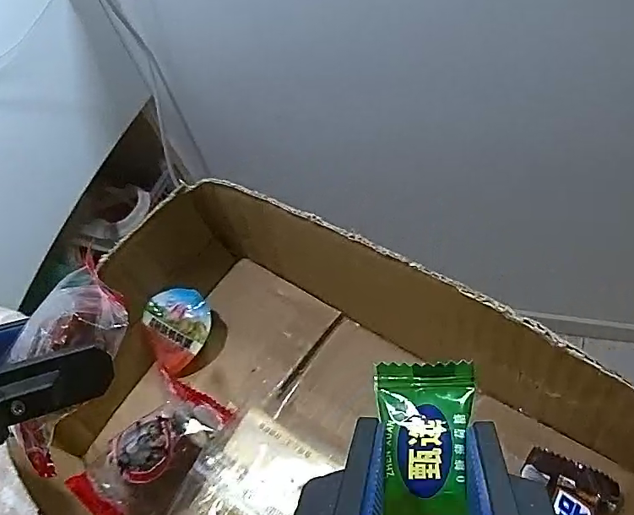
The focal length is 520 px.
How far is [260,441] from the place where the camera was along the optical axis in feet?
0.644

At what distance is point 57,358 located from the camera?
0.152m

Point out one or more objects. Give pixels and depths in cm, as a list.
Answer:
- round jelly cup [177,320]: 26.0 cm
- red-wrapped snack [146,447]: 21.0 cm
- green candy [425,455]: 11.1 cm
- cracker pack [264,472]: 18.8 cm

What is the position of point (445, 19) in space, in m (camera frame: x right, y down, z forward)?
(0.123, -0.251, 0.492)

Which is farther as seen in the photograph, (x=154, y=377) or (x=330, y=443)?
(x=154, y=377)

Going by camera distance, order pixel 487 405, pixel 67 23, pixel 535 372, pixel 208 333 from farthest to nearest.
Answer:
pixel 67 23, pixel 208 333, pixel 487 405, pixel 535 372

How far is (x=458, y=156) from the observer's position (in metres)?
0.647

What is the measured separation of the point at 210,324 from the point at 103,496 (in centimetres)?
10.8

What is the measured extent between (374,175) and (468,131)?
0.554ft

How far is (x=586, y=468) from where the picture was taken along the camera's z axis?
0.169 meters

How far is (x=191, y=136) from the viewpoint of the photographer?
80.0 cm

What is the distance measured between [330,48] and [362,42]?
4.2 centimetres

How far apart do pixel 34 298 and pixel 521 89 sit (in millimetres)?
685

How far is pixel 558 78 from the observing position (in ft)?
1.615

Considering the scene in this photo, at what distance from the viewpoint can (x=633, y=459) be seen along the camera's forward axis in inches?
6.33

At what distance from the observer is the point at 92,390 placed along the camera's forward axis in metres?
0.161

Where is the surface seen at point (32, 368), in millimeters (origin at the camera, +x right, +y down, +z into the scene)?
(-93, 32, 147)

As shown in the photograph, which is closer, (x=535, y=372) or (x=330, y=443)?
(x=535, y=372)
